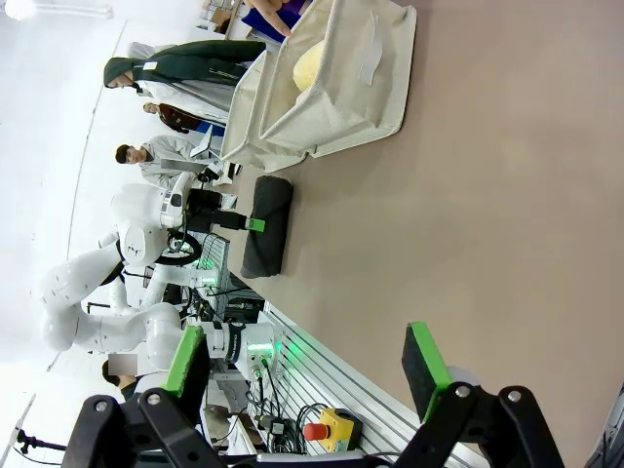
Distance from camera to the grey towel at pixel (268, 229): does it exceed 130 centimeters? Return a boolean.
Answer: False
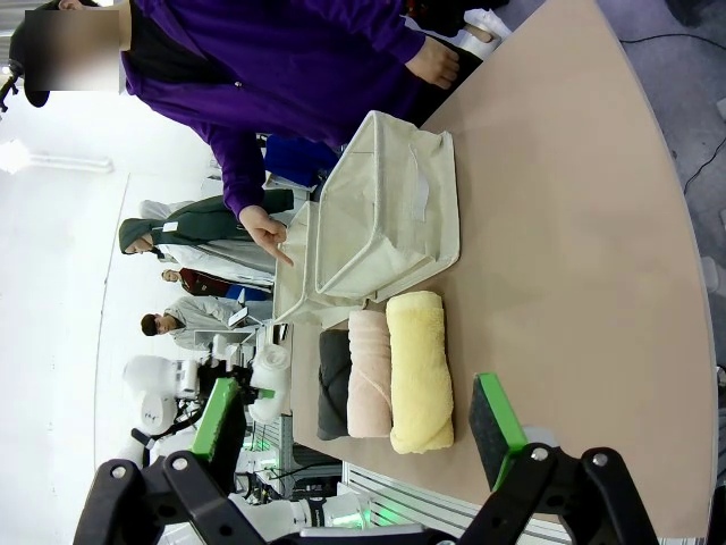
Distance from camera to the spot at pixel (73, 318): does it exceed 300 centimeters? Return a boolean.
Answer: True
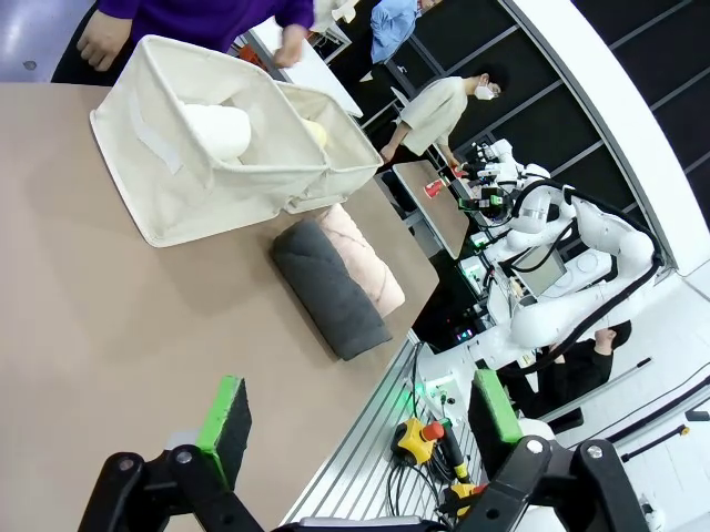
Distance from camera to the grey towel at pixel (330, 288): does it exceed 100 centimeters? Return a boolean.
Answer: False
